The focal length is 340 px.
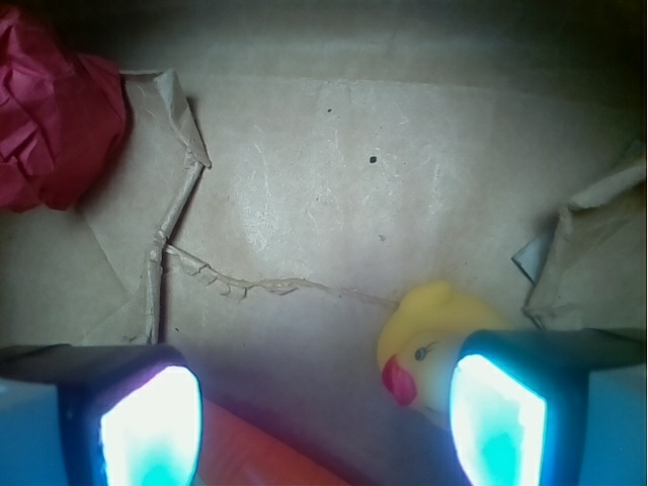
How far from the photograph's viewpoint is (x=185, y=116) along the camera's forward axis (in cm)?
10.0

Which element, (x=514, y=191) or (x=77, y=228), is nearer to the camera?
(x=514, y=191)

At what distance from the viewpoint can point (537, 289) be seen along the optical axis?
8.1 cm

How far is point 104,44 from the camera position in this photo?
110 millimetres

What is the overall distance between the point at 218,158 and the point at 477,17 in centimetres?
8.3

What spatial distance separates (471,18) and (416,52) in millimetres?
17

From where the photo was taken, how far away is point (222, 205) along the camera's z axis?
10.2cm

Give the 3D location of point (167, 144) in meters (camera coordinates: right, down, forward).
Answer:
(-0.045, -0.033, 0.106)

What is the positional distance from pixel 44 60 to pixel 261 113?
58 mm

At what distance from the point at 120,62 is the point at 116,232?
5.9 cm

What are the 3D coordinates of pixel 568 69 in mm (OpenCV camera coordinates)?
(70, -48, 81)

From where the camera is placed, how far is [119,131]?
105 mm

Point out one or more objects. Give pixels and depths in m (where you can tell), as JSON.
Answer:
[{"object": "red ball", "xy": [56, 106], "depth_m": 0.079}, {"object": "duck", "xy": [424, 339]}, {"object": "carrot", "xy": [257, 456], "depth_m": 0.084}]

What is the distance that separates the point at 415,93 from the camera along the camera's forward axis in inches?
3.57

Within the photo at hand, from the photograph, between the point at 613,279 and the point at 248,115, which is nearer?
the point at 613,279

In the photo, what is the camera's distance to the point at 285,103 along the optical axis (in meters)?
0.099

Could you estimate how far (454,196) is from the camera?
0.088 meters
